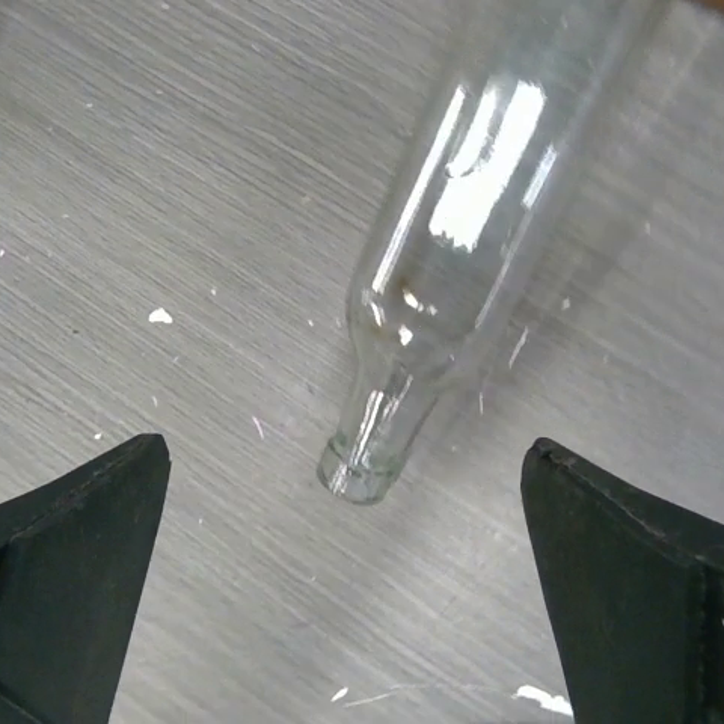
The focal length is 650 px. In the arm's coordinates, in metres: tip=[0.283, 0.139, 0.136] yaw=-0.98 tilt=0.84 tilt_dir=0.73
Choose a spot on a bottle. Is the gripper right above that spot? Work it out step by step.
Bottle: pixel (545, 52)
Where the gripper would land: (389, 401)
Offset right in the picture ~ 0.060 m
Offset up in the picture ~ 0.137 m
Picture right, in the arm's axes = (cos(yaw), sin(yaw)) = (cos(-0.98), sin(-0.98)) = (0.557, -0.830)
Picture up, in the arm's axes = (-sin(yaw), cos(yaw)) = (0.830, 0.557)
Move = offset right * picture right + offset up * picture up = 0.060 * (0.557, -0.830) + 0.137 * (0.830, 0.557) = (0.147, 0.027) m
Target = tip + move = (0.283, 0.139) + (0.147, 0.027) = (0.430, 0.166) m
Length of the move = sqrt(0.147**2 + 0.027**2) = 0.149 m
Lined up (within 0.02 m)? 0.149 >= 0.02, so no
